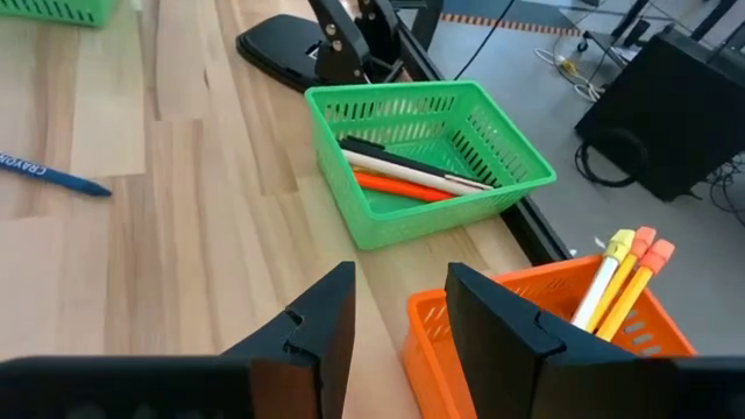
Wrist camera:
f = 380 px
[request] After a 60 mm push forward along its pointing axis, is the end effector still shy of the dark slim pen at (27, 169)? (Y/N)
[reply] Y
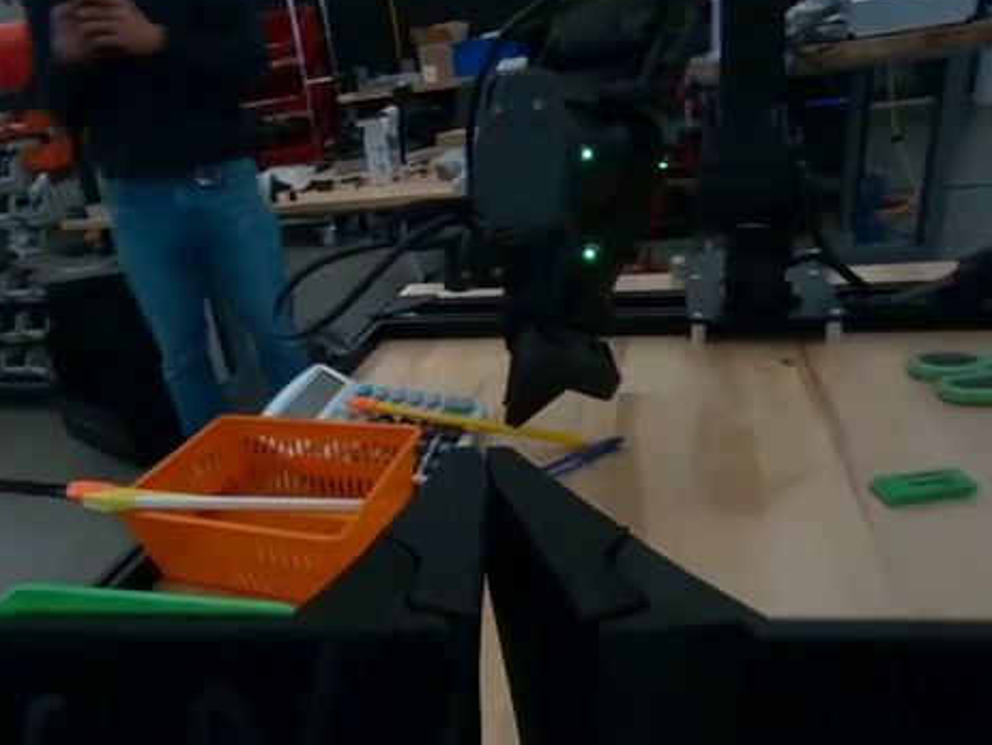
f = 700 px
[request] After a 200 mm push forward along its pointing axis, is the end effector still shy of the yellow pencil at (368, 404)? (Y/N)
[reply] Y
